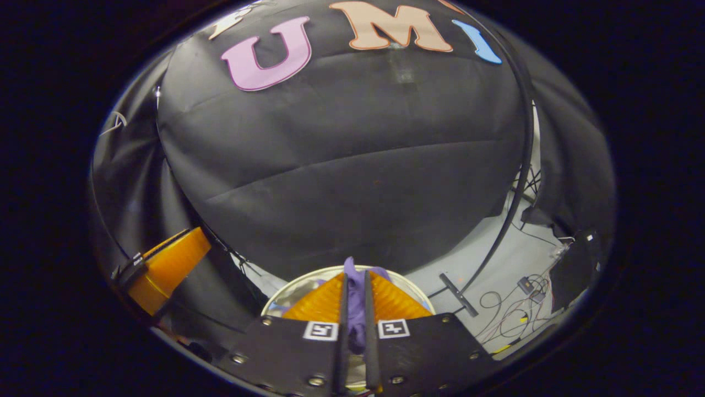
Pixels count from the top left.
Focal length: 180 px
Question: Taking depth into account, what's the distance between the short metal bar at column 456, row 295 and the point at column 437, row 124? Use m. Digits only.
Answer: 0.924

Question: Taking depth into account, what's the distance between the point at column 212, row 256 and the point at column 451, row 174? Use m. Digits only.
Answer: 0.911

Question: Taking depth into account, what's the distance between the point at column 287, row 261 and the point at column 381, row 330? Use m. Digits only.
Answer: 0.649

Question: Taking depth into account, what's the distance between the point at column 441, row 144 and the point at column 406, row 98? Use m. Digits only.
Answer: 0.185

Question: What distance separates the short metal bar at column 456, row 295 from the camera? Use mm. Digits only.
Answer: 713

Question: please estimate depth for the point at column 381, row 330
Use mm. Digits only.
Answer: 61

